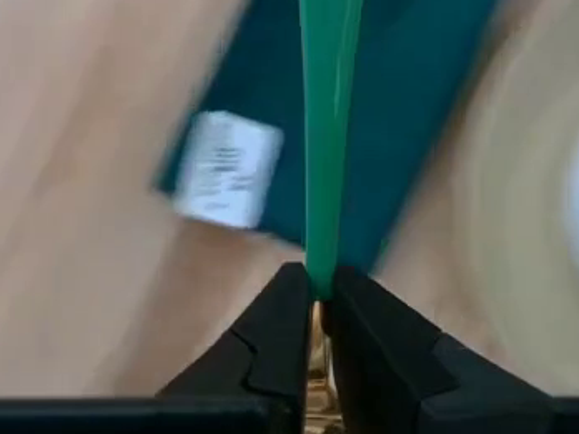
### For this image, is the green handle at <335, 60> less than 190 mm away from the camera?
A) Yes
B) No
A

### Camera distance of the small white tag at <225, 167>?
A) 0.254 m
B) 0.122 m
A

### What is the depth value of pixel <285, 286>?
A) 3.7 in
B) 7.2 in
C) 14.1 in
A

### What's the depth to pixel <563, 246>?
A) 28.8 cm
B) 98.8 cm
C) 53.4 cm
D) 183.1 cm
A

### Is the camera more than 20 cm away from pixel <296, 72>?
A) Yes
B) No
A

